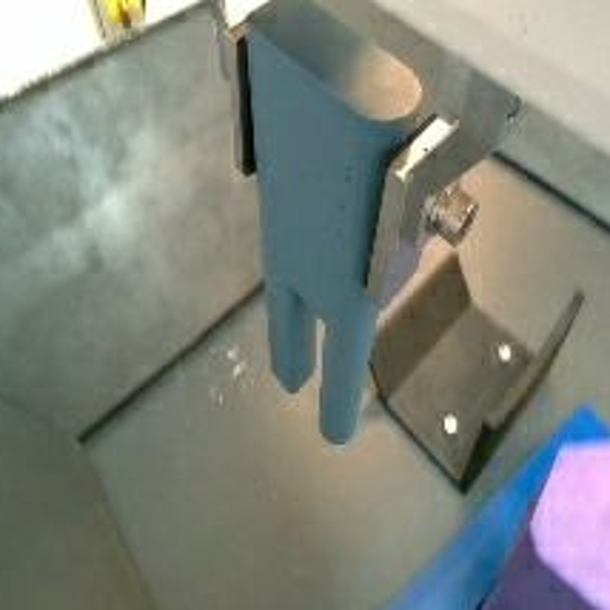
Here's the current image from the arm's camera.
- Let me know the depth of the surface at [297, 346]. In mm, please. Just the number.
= 220
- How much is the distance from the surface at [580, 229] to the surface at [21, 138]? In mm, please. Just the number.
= 531
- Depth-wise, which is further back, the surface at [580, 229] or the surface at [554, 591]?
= surface at [580, 229]
